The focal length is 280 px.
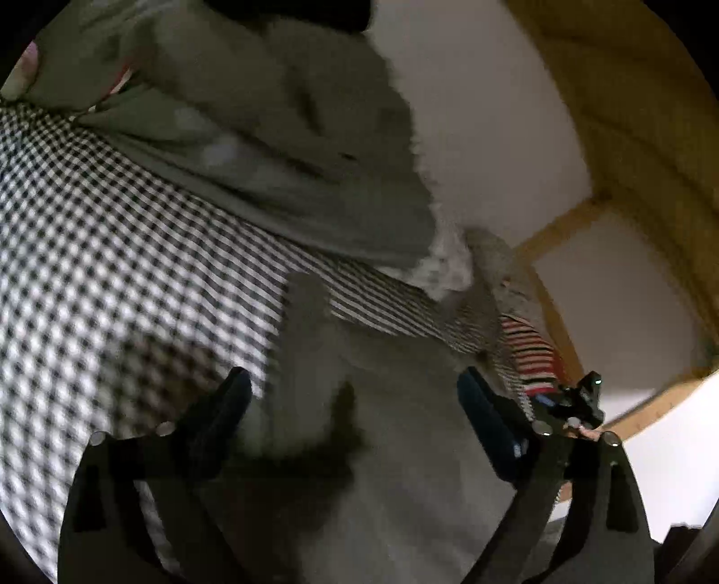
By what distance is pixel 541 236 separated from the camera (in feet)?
4.746

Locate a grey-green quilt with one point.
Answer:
(270, 157)

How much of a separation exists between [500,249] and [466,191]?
1.524 feet

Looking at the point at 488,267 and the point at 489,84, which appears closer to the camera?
the point at 489,84

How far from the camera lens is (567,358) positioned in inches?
42.78

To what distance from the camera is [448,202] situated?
4.224 ft

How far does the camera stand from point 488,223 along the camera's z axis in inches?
54.98

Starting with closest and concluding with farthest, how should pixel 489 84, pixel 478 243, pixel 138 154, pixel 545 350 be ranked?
pixel 138 154, pixel 489 84, pixel 545 350, pixel 478 243

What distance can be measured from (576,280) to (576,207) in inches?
18.93

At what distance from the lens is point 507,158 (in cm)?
106.7

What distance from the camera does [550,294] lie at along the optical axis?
4.295ft

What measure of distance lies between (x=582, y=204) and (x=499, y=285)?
895mm

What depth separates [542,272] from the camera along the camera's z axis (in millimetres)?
1399

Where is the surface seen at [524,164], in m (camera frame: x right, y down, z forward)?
(0.841, -0.667, 1.077)

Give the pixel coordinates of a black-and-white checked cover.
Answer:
[113,270]

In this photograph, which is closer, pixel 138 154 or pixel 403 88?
pixel 138 154

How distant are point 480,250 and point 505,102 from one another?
79.0 cm

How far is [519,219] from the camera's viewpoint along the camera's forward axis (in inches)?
53.81

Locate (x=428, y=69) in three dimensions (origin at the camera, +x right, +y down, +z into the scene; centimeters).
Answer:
(27.7, -87.7, 76.9)

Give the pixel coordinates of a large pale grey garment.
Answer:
[387,472]
